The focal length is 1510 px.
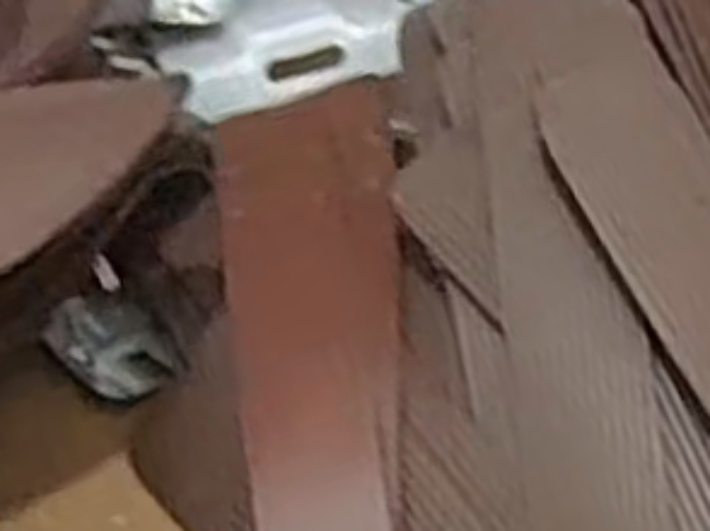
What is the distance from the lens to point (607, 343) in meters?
0.344

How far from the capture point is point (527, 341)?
352 millimetres

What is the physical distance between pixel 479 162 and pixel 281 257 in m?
0.058

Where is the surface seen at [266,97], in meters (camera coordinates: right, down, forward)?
(-0.024, -0.046, 0.423)

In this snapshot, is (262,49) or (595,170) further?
(262,49)

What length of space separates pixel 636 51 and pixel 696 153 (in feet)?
0.105

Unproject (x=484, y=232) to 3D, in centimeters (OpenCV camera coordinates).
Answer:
(3.1, -0.8, 36.2)

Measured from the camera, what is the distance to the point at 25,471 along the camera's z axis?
1.242 feet

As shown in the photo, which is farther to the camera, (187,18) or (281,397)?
(187,18)

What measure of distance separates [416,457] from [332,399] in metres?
0.026

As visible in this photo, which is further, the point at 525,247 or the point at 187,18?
the point at 187,18

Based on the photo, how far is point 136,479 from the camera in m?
0.376

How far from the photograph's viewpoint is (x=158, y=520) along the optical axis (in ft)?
1.200

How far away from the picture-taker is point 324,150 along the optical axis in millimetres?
410

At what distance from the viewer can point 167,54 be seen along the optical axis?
0.435 metres

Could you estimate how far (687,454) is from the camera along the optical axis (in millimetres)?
329

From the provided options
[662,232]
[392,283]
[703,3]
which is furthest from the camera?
[703,3]

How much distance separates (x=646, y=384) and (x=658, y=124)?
0.064m

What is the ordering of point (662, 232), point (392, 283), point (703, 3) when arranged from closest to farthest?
point (662, 232) → point (392, 283) → point (703, 3)

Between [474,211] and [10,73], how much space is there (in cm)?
11.1

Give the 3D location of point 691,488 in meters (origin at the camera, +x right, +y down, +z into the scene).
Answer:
(0.074, 0.049, 0.325)

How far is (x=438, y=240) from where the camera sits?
1.207ft

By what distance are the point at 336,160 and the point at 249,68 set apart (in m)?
0.039
